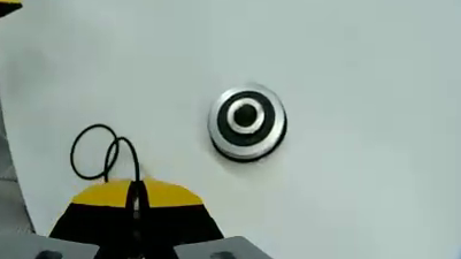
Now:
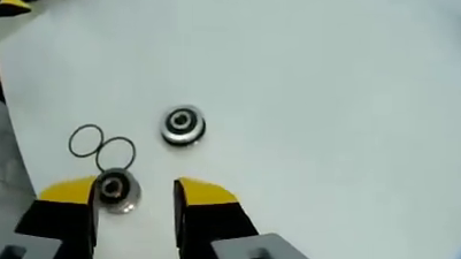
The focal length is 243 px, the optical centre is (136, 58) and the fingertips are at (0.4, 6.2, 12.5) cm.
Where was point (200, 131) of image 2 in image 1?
[281, 131]
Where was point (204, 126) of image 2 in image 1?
[285, 122]
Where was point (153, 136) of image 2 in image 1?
[198, 143]
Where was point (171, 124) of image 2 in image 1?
[229, 124]
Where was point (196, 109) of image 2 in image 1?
[269, 93]
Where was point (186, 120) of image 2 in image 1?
[256, 114]
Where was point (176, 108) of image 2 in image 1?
[234, 93]
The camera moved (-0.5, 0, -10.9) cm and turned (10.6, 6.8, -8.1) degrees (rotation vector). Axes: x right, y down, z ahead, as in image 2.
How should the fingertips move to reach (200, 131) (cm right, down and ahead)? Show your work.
Match in image 1: (281, 131)
Lens distortion: too large to triangulate
Estimated depth ≈ 21.2 cm
Right of the camera ≈ 5.9 cm
Down from the camera ≈ 6.7 cm
From the fingertips = (right, down, depth) - fingertips = (5.9, 6.7, 21.2) - (0.4, 6.2, 12.5) = (5.5, 0.5, 8.7) cm
Between the fingers? no
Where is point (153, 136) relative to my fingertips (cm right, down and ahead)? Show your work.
Match in image 1: (198, 143)
Lens distortion: small
Without the rotation = (198, 143) rotated by (-10.6, -6.8, 8.1) degrees = (156, 202)
Parallax in y = 202 - 136 = 66 px
Pixels from centre = 202 - 58 = 144 px
Depth = (focal length · move down - pixels from centre · move ahead) / parallax = (243 · 0 - 144 · (-10.9)) / 66 = (0 - (-1569.6)) / 66 = 1569.6 / 66 = 23.8 cm
Right of the camera ≈ 1.7 cm
Down from the camera ≈ 7.9 cm
From the fingertips = (right, down, depth) - fingertips = (1.7, 7.9, 23.8) - (0.4, 6.2, 12.5) = (1.3, 1.7, 11.3) cm
Between the fingers? no
